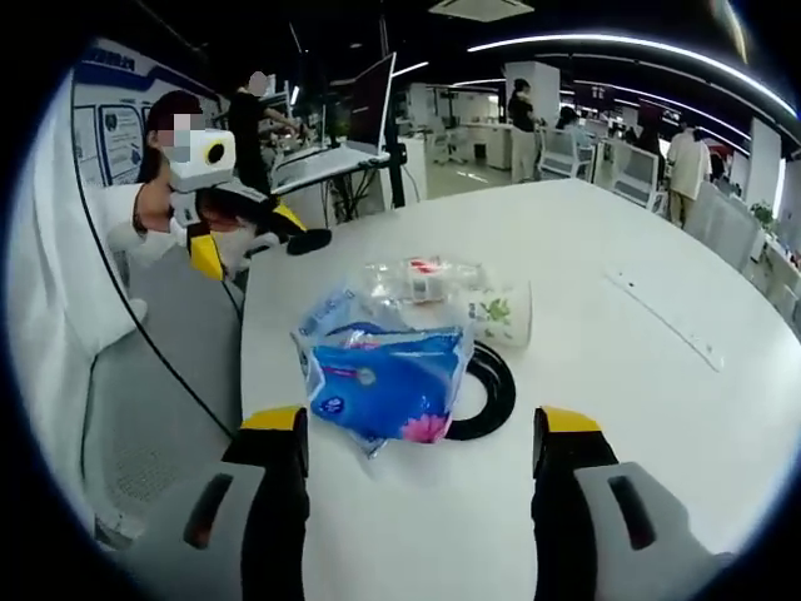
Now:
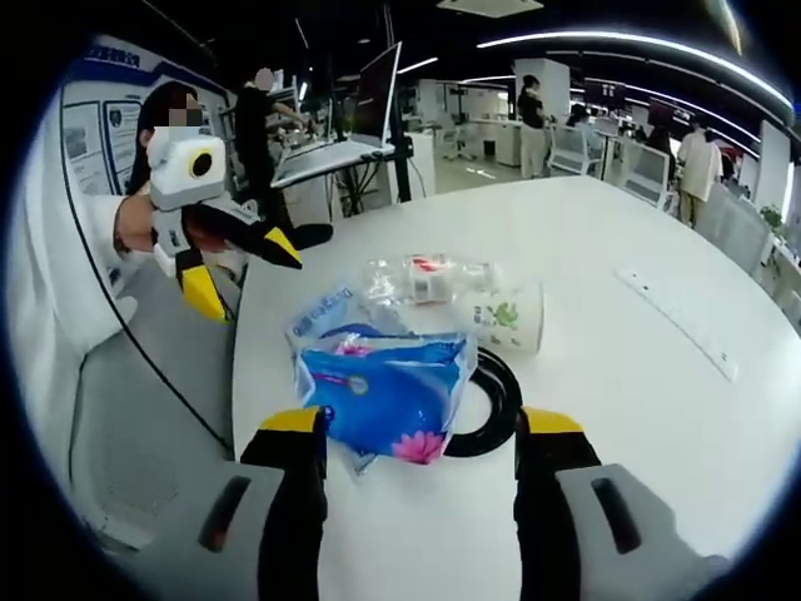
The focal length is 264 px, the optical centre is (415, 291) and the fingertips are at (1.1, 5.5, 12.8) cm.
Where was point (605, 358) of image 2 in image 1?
[592, 351]
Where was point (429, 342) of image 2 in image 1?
[430, 336]
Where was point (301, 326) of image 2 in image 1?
[306, 326]
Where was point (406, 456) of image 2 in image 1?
[413, 437]
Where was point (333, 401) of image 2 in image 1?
[342, 392]
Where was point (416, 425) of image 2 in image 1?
[420, 409]
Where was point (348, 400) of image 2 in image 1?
[356, 390]
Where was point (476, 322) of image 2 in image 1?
[471, 317]
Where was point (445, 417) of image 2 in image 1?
[447, 400]
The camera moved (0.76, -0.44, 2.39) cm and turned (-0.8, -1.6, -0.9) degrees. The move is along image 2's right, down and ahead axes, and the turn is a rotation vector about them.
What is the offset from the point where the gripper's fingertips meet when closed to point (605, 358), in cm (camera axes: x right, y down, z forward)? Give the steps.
In image 1: (592, 351)
Lens distortion: too large to triangulate
Depth by eye ≈ 23.4 cm
Right of the camera ≈ 21.3 cm
Down from the camera ≈ 7.6 cm
Offset = (right, down, depth) - fingertips = (21.3, 7.6, 23.4) - (1.1, 5.5, 12.8) = (20.2, 2.1, 10.6) cm
Between the fingers? no
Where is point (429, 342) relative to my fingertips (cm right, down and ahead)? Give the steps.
In image 1: (430, 336)
Lens distortion: small
Without the rotation = (430, 336) rotated by (0.8, 1.6, 0.9) degrees = (437, 333)
Shift in y = 333 - 342 = -9 px, too small to triangulate
Depth by eye ≈ 21.8 cm
Right of the camera = (x - centre x) * depth / focal length = (429 - 415) * 21.8 / 264 = 1.2 cm
Down from the camera = (y - centre y) * depth / focal length = (342 - 291) * 21.8 / 264 = 4.2 cm
Offset = (right, down, depth) - fingertips = (1.2, 4.2, 21.8) - (1.1, 5.5, 12.8) = (0.1, -1.3, 9.0) cm
Between the fingers? no
